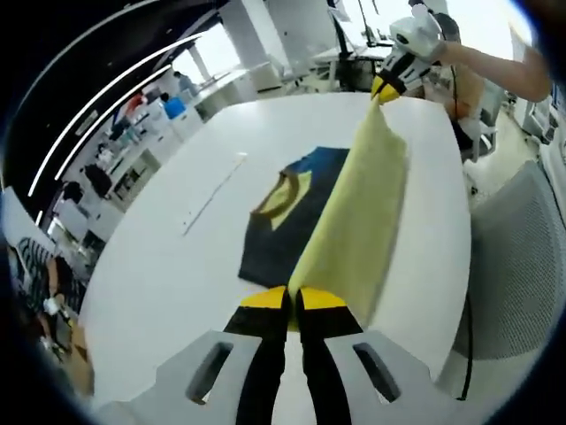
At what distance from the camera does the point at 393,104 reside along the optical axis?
485mm

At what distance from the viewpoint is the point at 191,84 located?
8.701 ft

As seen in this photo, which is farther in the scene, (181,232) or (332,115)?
(332,115)

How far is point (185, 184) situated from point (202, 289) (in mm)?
394

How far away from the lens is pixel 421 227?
0.248 m

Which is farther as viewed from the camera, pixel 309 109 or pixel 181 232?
pixel 309 109

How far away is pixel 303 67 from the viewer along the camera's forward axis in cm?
271.0

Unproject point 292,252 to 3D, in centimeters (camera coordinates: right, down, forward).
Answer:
(0.3, 6.8, 29.4)

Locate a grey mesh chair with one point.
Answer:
(522, 266)

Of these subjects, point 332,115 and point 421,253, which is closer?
point 421,253

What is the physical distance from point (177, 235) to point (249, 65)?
14.002 ft

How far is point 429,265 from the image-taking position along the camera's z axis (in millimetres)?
211

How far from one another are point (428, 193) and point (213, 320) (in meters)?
0.445

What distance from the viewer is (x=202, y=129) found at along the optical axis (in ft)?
2.846

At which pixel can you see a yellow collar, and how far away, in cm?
[285,197], 37.2 cm

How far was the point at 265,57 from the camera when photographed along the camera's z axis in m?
2.842

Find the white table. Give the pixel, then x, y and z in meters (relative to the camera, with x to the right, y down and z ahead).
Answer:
[159,266], at (-0.336, 0.144, 0.379)

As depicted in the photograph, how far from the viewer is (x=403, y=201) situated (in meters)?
0.287

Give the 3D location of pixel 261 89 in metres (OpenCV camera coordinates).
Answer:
(-0.521, -2.124, 2.812)

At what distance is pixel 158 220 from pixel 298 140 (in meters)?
0.503
